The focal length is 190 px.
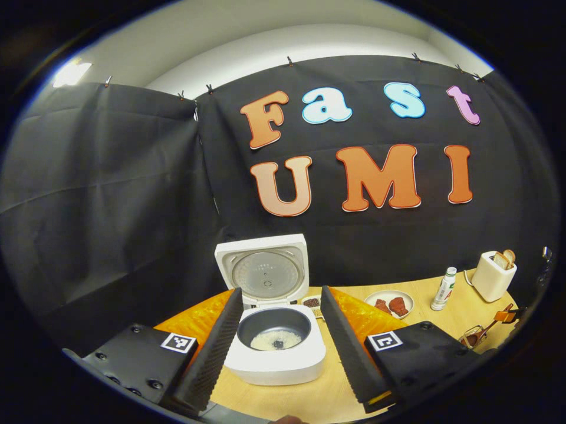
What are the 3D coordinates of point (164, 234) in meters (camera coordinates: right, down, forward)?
(-0.537, 0.116, 0.730)

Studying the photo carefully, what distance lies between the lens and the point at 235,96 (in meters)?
0.900

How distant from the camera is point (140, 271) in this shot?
571 mm

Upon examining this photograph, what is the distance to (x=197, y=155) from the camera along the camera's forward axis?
1.011m

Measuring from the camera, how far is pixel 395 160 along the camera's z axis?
2.116 ft

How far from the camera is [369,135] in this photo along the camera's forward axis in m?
0.667

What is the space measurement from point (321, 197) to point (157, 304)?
3.046ft

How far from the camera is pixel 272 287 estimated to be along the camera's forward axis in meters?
0.521

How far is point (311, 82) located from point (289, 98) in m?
0.152

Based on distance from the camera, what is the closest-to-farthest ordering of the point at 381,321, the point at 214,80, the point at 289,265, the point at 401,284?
the point at 381,321, the point at 289,265, the point at 401,284, the point at 214,80

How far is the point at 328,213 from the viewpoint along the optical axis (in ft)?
2.720

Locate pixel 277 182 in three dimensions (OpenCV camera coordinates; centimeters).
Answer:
(-2.4, -16.2, 91.1)

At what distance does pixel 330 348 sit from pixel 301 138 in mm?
913

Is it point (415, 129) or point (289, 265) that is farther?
point (415, 129)

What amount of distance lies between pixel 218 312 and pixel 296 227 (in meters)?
0.826

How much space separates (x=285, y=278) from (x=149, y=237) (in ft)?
1.975

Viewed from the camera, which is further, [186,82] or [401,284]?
[186,82]

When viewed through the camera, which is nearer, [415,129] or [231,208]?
[415,129]

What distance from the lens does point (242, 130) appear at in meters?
0.936

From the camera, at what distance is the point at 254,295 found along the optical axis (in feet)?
1.737

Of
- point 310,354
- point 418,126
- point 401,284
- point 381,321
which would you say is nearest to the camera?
point 381,321

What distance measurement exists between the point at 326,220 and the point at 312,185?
18.9 centimetres

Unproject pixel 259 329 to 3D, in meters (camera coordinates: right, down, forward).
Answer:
(-0.074, 0.429, 0.491)
